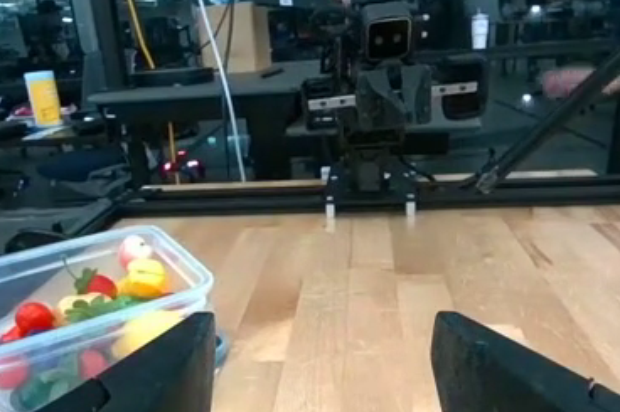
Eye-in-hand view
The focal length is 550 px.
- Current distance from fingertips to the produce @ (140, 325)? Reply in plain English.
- The Euclidean distance from the gripper fingertips to the produce @ (140, 325) is 27.0 centimetres.
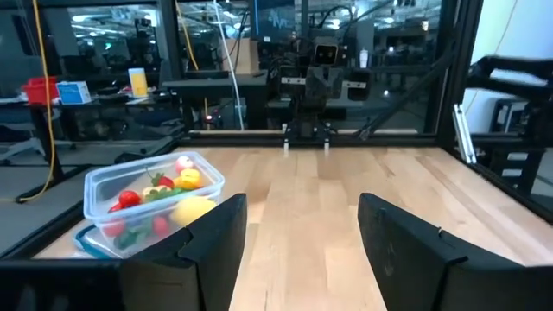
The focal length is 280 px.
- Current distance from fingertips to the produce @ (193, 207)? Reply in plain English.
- The Euclidean distance from the gripper fingertips to the produce @ (193, 207) is 28.8 centimetres.
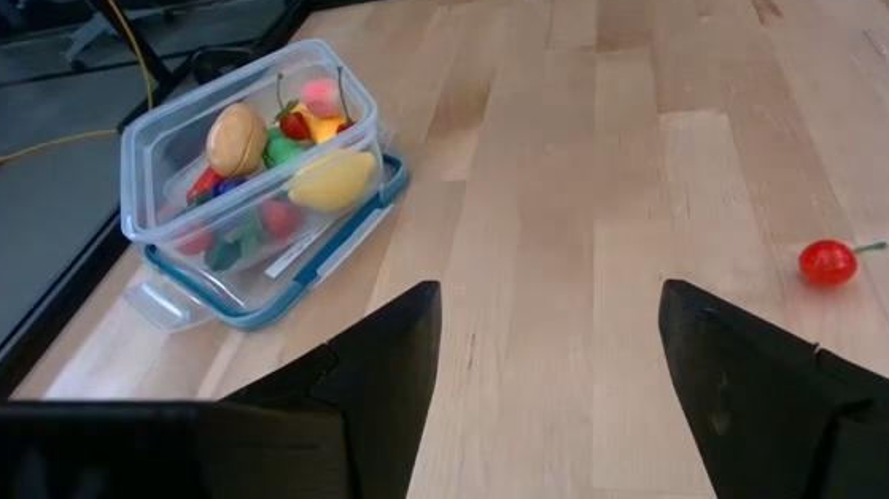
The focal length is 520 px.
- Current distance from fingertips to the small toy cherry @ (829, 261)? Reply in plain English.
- The Euclidean distance from the gripper fingertips to the small toy cherry @ (829, 261) is 20.9 centimetres.
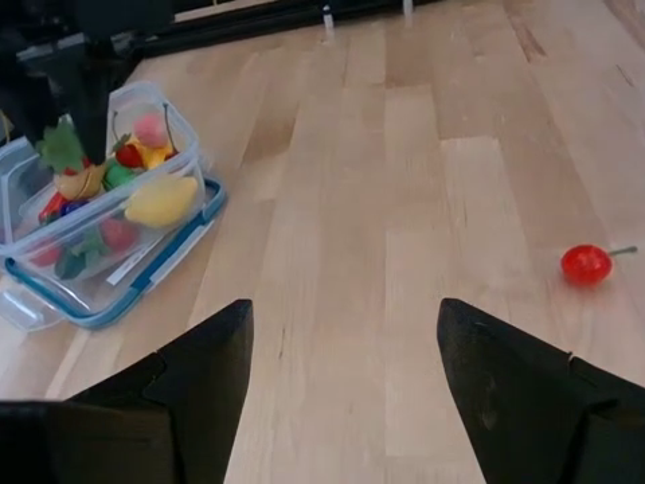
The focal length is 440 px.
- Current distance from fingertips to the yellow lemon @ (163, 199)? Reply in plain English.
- The Euclidean distance from the gripper fingertips to the yellow lemon @ (163, 199) is 26.1 centimetres.
